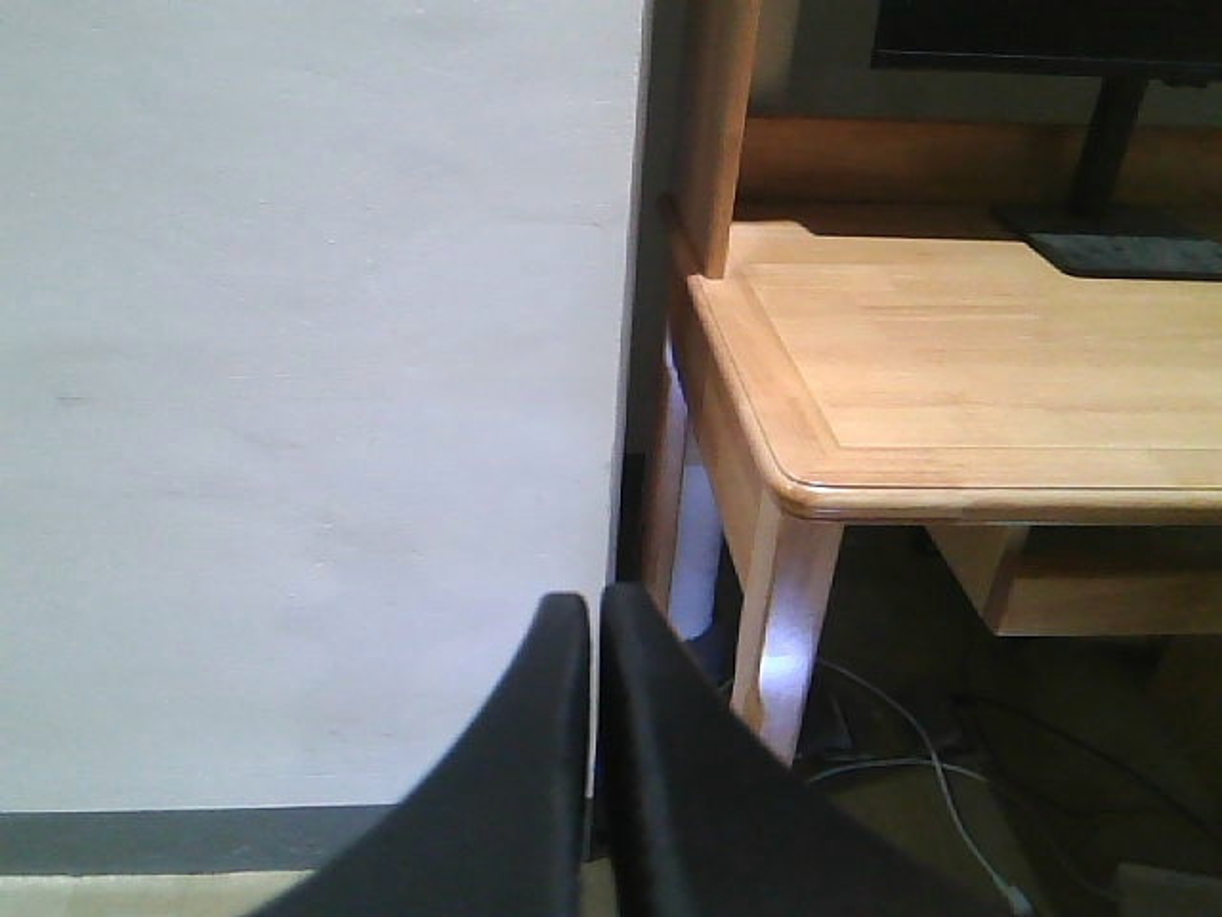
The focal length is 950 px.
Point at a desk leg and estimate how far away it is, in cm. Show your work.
Pixel: (795, 553)
Edge pixels: (741, 622), (817, 639)
Apparent span = √((817 - 741)² + (639 - 622)²) = 78 px
Physical span ≈ 4.9 cm
Depth = focal length × physical span / apparent span = 950 × 4.9 / 78 = 59.7 cm
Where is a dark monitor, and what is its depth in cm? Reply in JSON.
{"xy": [1131, 42], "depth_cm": 75.3}
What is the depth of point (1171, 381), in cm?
63.1
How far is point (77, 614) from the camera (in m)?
0.864
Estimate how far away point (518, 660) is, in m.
0.098
